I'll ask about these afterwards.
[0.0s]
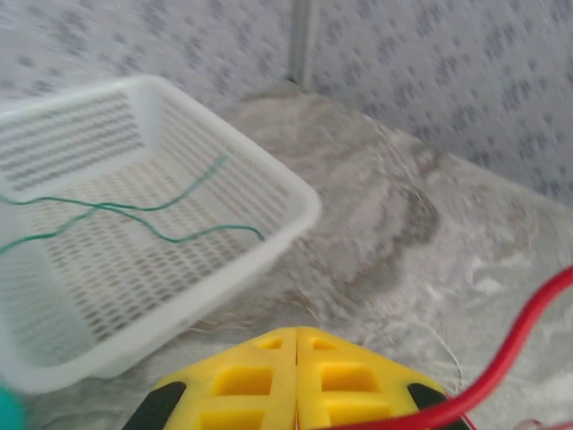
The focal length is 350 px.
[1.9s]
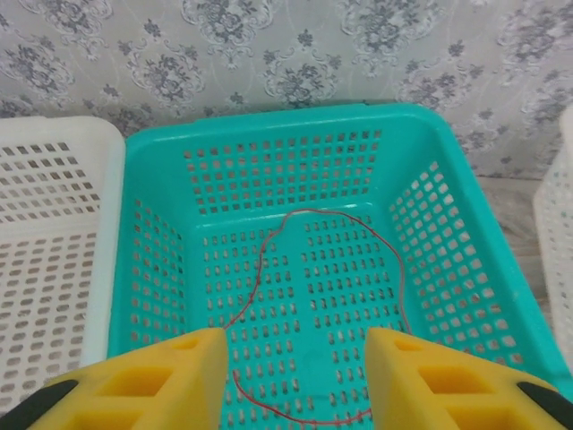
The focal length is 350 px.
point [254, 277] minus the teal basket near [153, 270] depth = 63 mm
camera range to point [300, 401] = 275 mm
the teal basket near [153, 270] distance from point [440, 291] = 223 mm
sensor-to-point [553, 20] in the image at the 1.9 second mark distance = 245 mm
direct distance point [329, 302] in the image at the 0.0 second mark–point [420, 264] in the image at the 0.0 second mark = 127 mm
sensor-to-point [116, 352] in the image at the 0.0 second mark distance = 215 mm
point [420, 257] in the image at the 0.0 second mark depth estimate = 422 mm
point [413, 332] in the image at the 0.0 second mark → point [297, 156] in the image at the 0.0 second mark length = 309 mm
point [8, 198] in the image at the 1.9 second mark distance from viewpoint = 303 mm
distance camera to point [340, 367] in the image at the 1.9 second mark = 288 mm
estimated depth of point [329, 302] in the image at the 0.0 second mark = 370 mm
